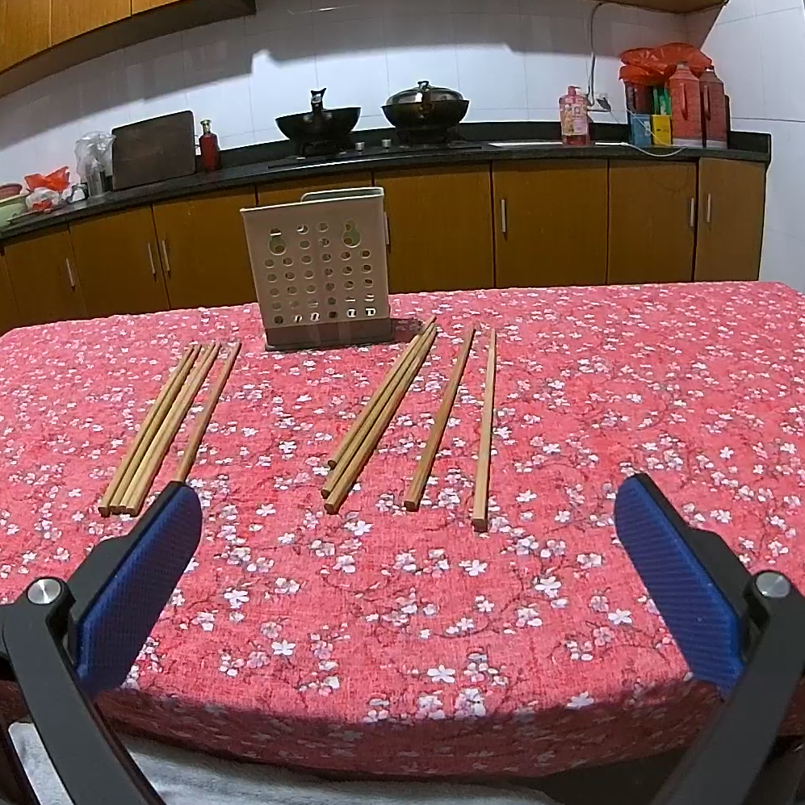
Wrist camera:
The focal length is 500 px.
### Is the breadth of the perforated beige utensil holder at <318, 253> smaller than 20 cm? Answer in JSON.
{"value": true}

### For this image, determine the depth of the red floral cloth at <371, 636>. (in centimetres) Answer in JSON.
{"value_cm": 19.0}

